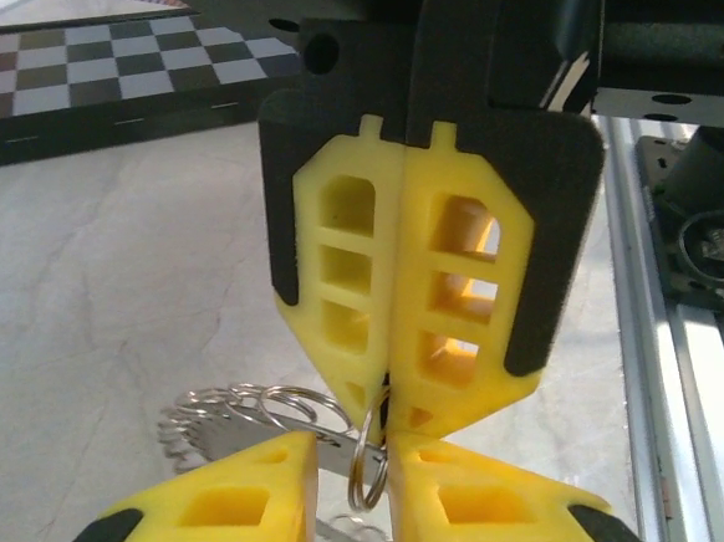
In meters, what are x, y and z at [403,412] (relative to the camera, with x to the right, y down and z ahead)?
(0.008, 0.026, 0.091)

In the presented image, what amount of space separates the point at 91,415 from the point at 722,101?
0.277 m

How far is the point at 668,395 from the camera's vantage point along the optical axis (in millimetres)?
274

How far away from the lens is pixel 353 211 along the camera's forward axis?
8.6 centimetres

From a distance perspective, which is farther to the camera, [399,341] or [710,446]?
[710,446]

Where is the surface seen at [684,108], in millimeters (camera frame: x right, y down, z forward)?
(62, -31, 95)

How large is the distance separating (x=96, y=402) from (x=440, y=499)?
0.778 feet

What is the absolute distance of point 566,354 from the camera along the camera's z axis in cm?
29.0

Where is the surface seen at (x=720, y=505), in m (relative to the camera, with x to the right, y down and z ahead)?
(0.171, 0.112, 0.235)

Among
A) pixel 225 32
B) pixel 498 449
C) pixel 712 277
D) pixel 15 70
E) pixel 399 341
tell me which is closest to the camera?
pixel 399 341

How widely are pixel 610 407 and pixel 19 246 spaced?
0.383 metres

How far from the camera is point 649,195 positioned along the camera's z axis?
1.270 ft

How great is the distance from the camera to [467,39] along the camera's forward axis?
6.1cm

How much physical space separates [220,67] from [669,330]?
1.325 ft

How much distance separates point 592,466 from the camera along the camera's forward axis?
0.244 meters

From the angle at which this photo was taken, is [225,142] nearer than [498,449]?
No

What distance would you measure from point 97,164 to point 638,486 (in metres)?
0.427

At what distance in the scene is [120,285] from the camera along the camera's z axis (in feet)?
1.003

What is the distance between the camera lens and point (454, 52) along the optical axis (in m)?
0.062

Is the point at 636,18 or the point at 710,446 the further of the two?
the point at 710,446

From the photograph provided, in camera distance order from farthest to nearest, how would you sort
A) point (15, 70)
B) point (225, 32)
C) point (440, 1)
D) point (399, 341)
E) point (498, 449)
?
point (225, 32) → point (15, 70) → point (498, 449) → point (399, 341) → point (440, 1)

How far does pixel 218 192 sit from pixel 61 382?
0.580 feet

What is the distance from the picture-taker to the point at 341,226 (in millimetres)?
84
